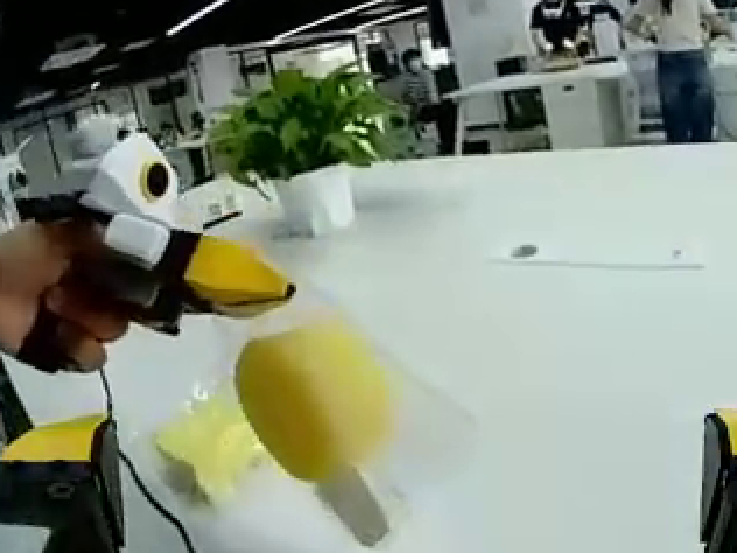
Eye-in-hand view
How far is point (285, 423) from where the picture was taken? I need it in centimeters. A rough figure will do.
20
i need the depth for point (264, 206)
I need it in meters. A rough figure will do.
1.33
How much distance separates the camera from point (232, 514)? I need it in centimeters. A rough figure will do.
35
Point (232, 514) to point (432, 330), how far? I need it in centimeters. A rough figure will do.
29
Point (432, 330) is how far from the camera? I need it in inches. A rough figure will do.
21
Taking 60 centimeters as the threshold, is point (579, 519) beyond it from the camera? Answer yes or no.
no
